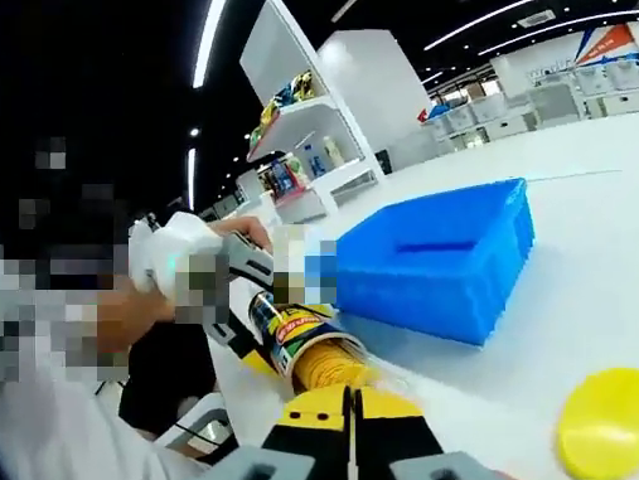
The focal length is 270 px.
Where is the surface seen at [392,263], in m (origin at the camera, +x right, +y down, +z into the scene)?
(0.105, 0.034, 0.372)

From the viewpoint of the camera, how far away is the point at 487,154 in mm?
695

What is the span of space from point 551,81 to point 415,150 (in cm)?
139.4

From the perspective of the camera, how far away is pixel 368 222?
375 mm

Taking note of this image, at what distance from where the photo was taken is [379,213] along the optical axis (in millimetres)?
386

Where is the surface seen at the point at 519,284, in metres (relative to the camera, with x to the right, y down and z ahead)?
(0.178, 0.037, 0.186)

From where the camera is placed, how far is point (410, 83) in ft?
9.141

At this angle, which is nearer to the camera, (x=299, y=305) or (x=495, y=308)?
(x=495, y=308)

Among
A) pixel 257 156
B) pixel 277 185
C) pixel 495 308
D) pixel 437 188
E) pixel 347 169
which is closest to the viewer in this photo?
pixel 495 308

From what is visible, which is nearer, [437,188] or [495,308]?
[495,308]

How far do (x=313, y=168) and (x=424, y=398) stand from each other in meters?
1.453

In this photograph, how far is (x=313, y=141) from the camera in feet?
4.626

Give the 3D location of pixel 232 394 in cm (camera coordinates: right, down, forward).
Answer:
(-11.8, 19.3, 28.5)

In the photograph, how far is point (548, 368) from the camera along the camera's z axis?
0.340ft

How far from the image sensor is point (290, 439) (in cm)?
6.0

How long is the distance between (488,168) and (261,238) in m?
0.584

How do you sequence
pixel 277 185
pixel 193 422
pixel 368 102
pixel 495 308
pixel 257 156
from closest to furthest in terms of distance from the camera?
pixel 495 308, pixel 193 422, pixel 277 185, pixel 257 156, pixel 368 102

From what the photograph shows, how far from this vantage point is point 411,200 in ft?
1.125

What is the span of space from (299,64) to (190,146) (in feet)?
11.687

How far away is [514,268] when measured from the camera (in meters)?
0.187

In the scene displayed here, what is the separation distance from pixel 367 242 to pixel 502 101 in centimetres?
246.6

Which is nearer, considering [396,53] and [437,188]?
[437,188]

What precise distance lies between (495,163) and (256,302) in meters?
0.654
